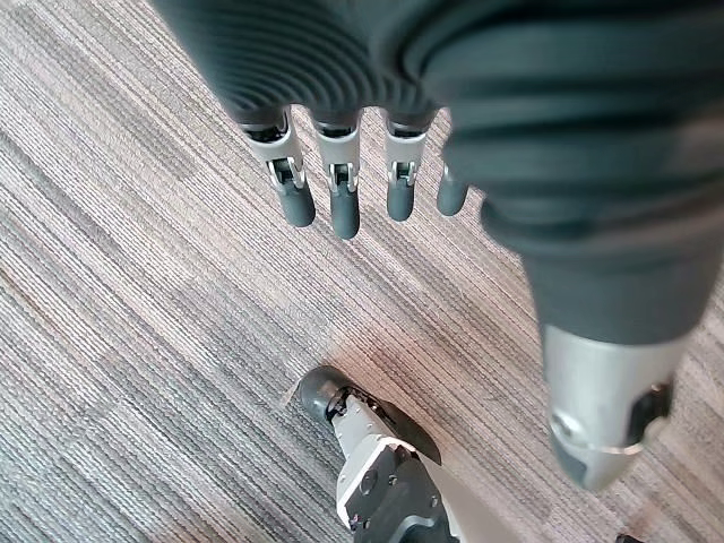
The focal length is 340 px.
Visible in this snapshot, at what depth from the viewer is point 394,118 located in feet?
0.351

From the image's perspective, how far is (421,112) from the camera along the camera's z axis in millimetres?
87

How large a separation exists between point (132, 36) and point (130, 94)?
3.40 inches

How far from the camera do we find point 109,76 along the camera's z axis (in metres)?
0.437

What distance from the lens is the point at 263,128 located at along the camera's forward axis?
0.105 m

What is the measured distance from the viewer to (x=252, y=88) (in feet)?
0.253

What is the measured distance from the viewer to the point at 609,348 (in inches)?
2.27

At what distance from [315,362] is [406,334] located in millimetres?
118

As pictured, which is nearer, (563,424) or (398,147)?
(563,424)

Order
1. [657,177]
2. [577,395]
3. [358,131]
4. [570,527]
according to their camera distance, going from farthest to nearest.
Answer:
[570,527] > [358,131] > [577,395] > [657,177]

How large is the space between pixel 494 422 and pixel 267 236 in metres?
0.368

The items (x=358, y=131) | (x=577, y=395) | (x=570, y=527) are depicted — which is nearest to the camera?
(x=577, y=395)

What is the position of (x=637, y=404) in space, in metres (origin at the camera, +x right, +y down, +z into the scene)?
(0.049, 0.023, 0.064)

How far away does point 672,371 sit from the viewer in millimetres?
61

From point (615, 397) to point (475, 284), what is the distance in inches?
16.09

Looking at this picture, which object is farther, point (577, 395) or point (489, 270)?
point (489, 270)

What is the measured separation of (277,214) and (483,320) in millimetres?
302

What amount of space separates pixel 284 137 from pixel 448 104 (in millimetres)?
84

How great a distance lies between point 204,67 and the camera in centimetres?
6.9

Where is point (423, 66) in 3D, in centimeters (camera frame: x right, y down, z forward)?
(0.8, -3.3, 5.2)

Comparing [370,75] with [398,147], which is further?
[398,147]

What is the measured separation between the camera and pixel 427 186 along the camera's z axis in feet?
1.557

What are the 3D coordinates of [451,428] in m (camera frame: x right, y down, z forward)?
(0.097, 0.179, 0.417)
